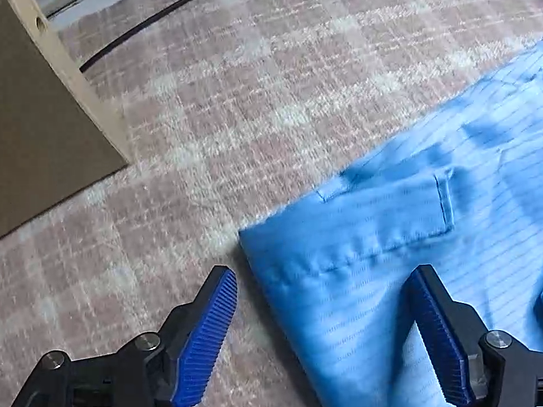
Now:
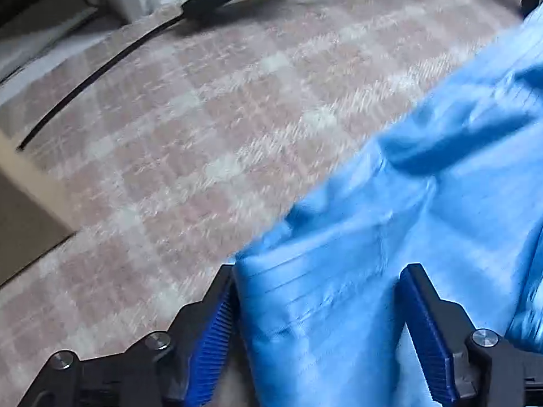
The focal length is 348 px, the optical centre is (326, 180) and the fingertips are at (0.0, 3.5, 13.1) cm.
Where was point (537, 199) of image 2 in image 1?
out of view
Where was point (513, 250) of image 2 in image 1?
out of view
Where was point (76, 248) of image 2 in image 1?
[127, 181]
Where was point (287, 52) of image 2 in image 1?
[356, 17]
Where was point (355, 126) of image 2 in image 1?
[417, 94]
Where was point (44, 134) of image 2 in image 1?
[99, 67]
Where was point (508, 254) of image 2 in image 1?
out of view
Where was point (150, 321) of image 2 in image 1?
[200, 258]
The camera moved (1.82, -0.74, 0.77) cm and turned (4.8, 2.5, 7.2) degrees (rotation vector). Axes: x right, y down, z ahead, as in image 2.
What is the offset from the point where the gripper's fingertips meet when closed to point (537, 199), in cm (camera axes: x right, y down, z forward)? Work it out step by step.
Same point in image 1: out of view, so can't triangulate
Depth by eye ≈ 13.2 cm
Right of the camera ≈ 9.2 cm
Down from the camera ≈ 0.8 cm
From the fingertips = (right, down, depth) − fingertips = (9.2, 0.8, 13.2) − (0.0, 3.5, 13.1) = (9.2, -2.7, 0.1) cm
Between the fingers? no
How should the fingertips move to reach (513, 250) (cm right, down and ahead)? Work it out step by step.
Same point in image 1: out of view, so can't triangulate
Depth by eye ≈ 12.1 cm
Right of the camera ≈ 7.4 cm
Down from the camera ≈ 2.8 cm
From the fingertips = (right, down, depth) − fingertips = (7.4, 2.8, 12.1) − (0.0, 3.5, 13.1) = (7.4, -0.7, -1.0) cm
Between the fingers? no
